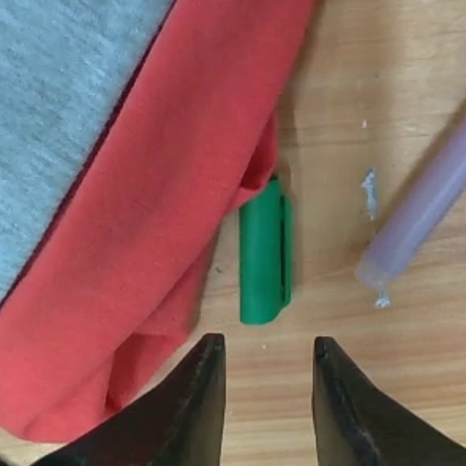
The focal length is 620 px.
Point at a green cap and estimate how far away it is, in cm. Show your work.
Location: (266, 217)
Edge pixels: (240, 251), (291, 251)
Size in the image = 291 - 240 = 51 px
Actual size ~ 1.4 cm
Depth = focal length * actual size / size in the image = 620 * 1.4 / 51 = 17.0 cm
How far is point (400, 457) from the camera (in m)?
0.078
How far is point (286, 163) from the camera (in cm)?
16.4
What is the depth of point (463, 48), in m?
0.148
